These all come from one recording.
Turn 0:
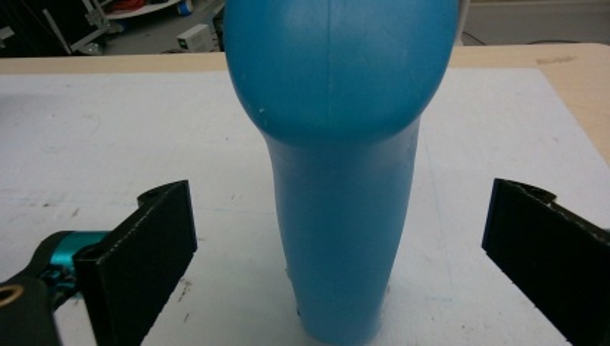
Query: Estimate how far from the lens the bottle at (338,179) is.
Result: 7.1cm
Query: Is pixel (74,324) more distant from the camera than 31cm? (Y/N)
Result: N
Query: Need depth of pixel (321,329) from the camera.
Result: 14.3cm
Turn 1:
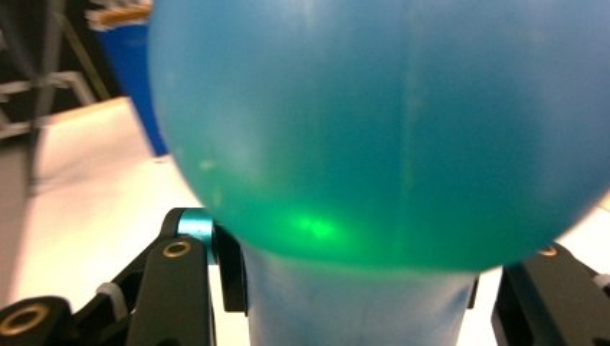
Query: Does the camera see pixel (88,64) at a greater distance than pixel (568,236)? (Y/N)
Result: Y
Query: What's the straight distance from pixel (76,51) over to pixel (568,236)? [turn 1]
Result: 74.9cm
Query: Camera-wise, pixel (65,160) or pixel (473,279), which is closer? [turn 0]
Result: Pixel (473,279)
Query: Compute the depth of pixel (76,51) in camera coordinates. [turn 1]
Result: 55.0cm
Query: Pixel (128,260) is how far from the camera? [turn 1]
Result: 29.3cm
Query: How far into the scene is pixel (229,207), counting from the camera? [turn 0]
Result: 23.3cm
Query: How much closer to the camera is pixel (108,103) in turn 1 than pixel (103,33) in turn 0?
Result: 167.0cm
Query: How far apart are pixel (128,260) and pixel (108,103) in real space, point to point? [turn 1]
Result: 39.6cm
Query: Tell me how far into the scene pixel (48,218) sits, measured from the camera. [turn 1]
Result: 34.3cm
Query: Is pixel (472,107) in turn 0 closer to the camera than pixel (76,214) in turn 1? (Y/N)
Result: Y
